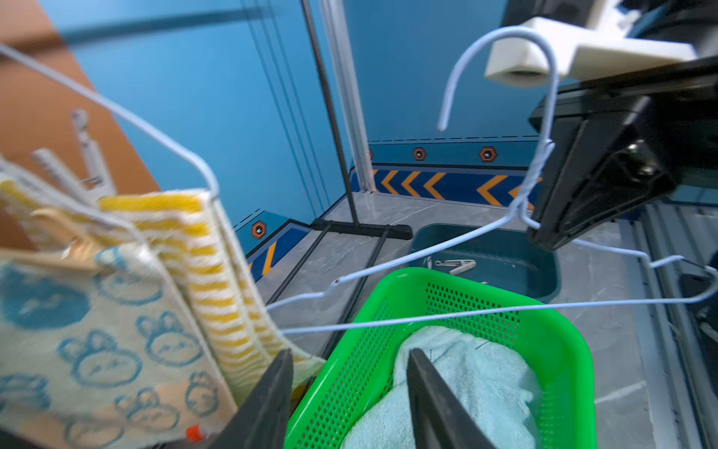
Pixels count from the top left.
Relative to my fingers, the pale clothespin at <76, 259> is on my left.
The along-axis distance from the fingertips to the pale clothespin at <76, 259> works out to 58 mm.
